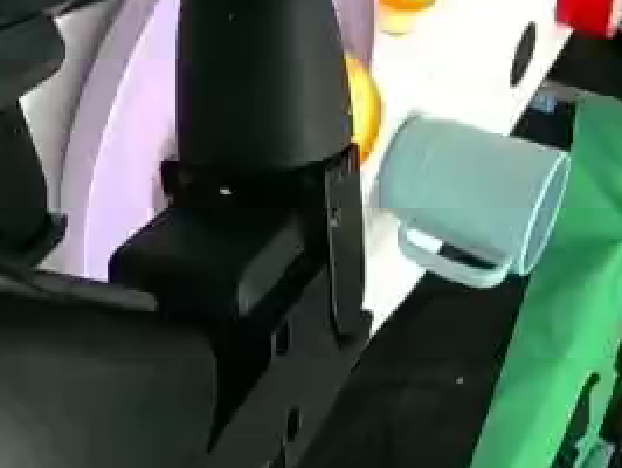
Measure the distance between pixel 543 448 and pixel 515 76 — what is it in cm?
43.1

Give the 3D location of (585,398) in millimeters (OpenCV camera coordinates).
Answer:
(334, 199, 1181)

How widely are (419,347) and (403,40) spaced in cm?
55.9

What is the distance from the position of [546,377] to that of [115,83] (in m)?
0.826

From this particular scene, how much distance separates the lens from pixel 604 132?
1188 mm

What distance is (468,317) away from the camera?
3.430ft

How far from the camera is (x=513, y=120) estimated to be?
823 millimetres

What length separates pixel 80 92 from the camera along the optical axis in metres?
0.278

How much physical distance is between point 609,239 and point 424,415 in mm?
335

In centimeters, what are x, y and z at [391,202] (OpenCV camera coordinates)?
(4.8, -2.0, 56.9)

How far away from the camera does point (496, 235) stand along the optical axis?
53.9 cm

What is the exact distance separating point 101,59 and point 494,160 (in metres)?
0.327

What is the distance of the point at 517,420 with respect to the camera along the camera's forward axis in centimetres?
97.1

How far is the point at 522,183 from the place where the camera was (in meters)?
0.537

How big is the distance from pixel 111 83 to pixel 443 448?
75.0cm

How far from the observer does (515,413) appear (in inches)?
38.38

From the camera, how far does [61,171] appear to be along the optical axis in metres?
0.283

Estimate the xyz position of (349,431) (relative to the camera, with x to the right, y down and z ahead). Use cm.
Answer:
(3.7, 19.8, 95.9)
